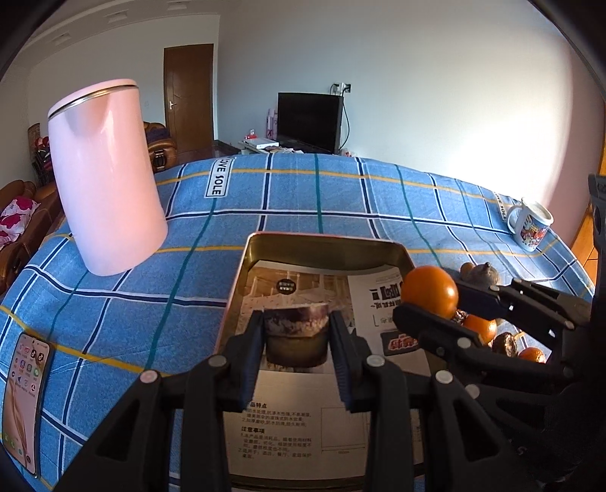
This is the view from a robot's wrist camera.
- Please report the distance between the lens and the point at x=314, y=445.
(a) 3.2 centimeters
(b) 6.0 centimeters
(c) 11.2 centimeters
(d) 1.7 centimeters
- (c)
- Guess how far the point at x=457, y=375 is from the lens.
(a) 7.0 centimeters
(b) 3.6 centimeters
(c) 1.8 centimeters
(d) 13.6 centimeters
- (a)
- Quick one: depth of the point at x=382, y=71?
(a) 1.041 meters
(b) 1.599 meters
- (a)
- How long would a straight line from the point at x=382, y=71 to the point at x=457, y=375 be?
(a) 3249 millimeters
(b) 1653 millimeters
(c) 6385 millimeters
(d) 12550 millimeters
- (b)
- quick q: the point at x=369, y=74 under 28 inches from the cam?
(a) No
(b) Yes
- (a)
